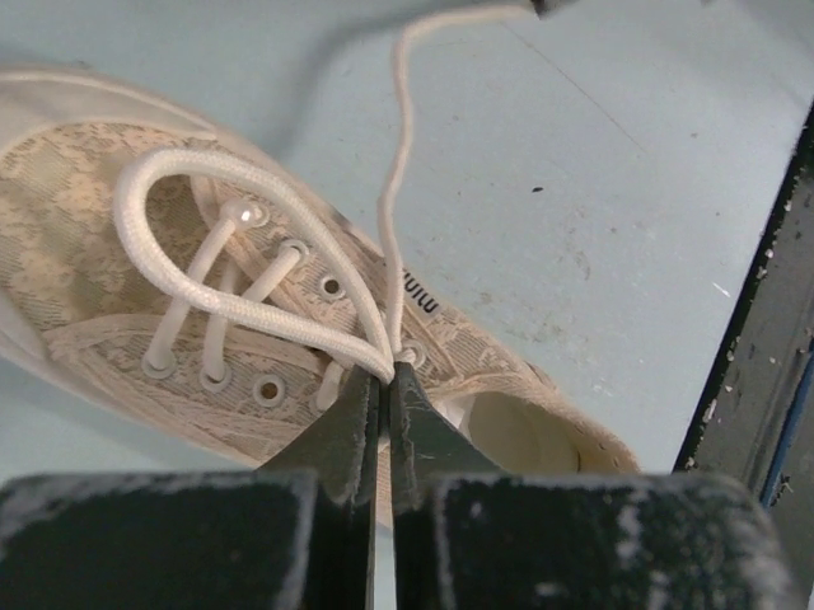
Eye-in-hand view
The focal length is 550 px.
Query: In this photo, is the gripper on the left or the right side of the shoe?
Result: right
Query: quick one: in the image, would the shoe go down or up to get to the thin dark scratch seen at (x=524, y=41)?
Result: up
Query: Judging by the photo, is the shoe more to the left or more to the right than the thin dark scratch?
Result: left
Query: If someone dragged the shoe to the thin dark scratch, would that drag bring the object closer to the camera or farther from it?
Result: farther
